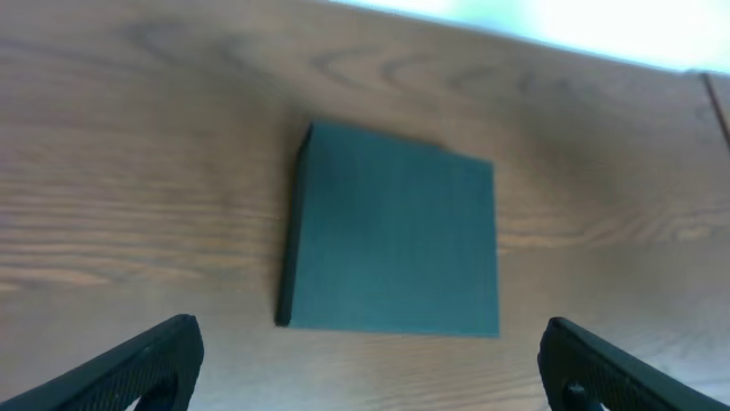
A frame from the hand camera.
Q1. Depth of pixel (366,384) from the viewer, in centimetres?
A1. 37.4 cm

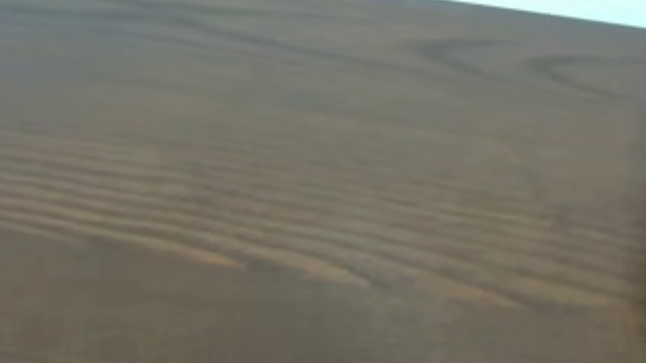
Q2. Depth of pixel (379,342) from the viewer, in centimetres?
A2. 29.7 cm

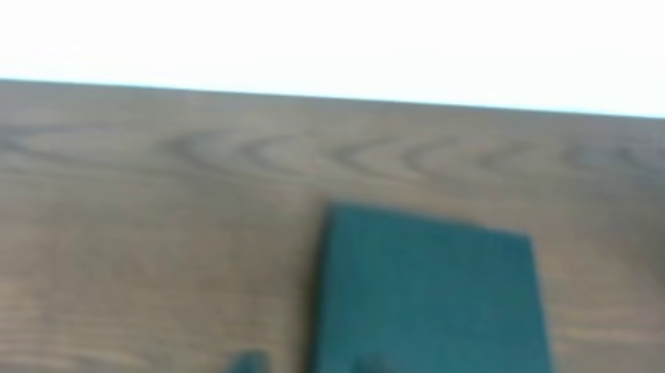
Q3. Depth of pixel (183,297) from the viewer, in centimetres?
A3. 44.4 cm

